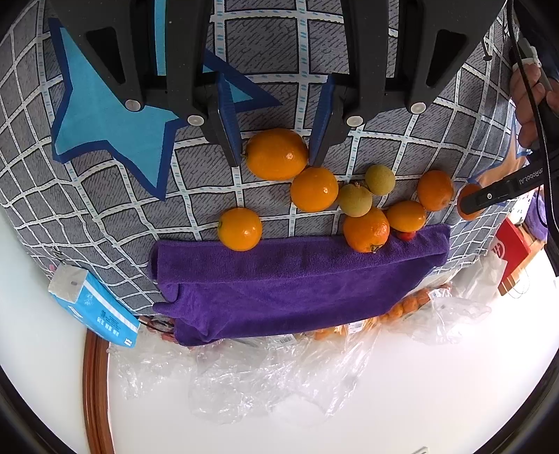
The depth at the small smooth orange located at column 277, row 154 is 4.2 inches.
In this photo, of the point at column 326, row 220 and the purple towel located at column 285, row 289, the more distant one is the purple towel located at column 285, row 289.
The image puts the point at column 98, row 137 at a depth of 4.0 inches.
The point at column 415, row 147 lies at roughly 5.5 inches from the camera.
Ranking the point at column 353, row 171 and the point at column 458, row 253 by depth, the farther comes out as the point at column 458, row 253.
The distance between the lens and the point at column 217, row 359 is 12.1 inches.
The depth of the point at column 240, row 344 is 13.5 inches.
